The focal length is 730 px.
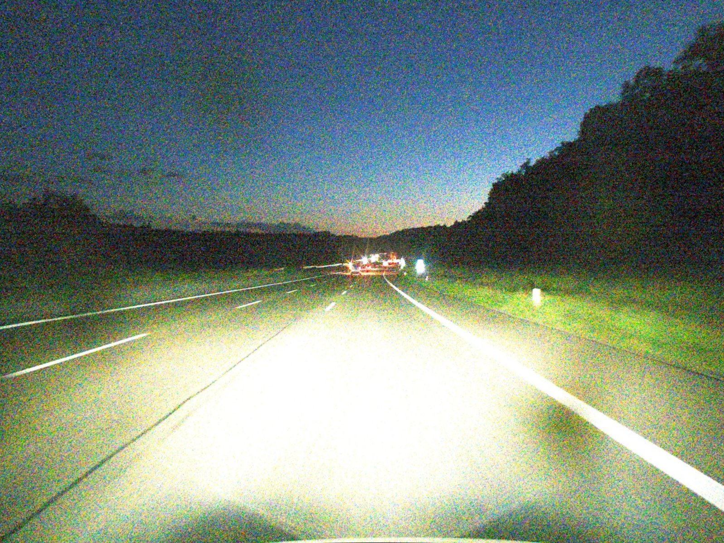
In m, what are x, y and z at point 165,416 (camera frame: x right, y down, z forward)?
(-2.08, 1.47, 7.79)

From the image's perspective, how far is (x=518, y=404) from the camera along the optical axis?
8.84 metres

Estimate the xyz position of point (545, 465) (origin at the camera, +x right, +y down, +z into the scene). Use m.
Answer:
(1.51, 1.52, 5.99)

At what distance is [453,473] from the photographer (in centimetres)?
565

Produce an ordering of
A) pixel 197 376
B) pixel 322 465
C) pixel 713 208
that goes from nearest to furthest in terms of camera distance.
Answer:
1. pixel 322 465
2. pixel 197 376
3. pixel 713 208

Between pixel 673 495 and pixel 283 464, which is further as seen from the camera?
pixel 283 464

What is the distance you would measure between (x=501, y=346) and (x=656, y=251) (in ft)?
37.0

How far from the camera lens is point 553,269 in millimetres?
38800

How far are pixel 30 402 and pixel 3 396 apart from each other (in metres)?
0.65

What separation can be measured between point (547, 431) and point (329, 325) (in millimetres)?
14119

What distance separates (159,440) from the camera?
21.9ft

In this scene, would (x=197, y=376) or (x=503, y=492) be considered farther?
(x=197, y=376)

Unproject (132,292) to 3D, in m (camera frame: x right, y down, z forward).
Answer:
(-9.60, 0.85, 30.80)

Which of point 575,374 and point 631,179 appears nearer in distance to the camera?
point 575,374

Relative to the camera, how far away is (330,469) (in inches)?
228

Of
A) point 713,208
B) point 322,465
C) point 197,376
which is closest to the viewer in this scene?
point 322,465

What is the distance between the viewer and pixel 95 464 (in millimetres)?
5815

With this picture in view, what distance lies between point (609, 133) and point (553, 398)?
7549 centimetres

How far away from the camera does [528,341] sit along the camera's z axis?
56.0ft

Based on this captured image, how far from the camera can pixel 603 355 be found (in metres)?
14.3

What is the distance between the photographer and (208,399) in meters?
8.81

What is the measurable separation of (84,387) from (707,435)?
24.5 ft

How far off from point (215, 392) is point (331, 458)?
359 centimetres
